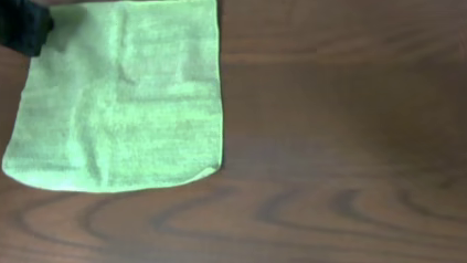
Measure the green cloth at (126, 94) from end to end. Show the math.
Physical size ≈ 29.5 cm
Opposite edges: (21, 99), (220, 90)
Size in pixels = √((220 − 21)² + (99 − 90)²) = 199 px
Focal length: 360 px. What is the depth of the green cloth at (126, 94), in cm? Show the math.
Depth = focal length × physical size / size in pixels = 360 × 29.5 / 199 = 53.4 cm
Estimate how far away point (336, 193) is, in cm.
44.5
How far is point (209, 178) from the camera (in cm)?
46.6
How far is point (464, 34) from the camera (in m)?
0.49
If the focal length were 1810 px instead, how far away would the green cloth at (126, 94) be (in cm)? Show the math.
Depth = focal length × physical size / size in pixels = 1810 × 29.5 / 199 = 268.3 cm
